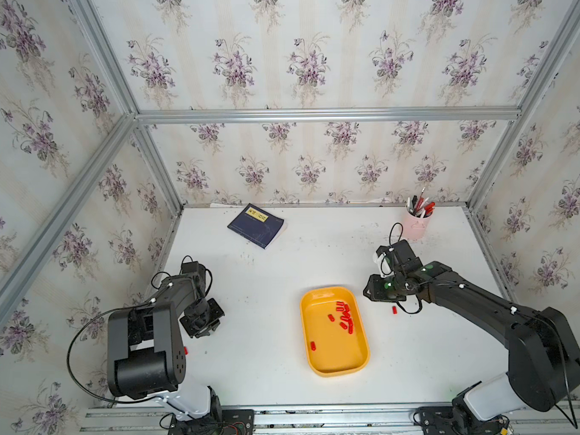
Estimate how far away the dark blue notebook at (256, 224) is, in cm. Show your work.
Actual size: about 12.8 cm
Opposite edges: (248, 239), (265, 210)
Size in pixels = sqrt((265 - 248)^2 + (239 - 210)^2) = 34 px
Focal length: about 310 px
Distance from the camera = focal length * actual size / size in pixels = 310 * 12.8 / 34 = 116.7 cm
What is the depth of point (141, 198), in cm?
103.5
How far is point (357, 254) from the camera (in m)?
1.085
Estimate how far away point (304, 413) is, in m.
0.775
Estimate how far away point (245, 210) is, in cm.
119.4
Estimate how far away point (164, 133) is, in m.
1.026
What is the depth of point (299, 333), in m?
0.889
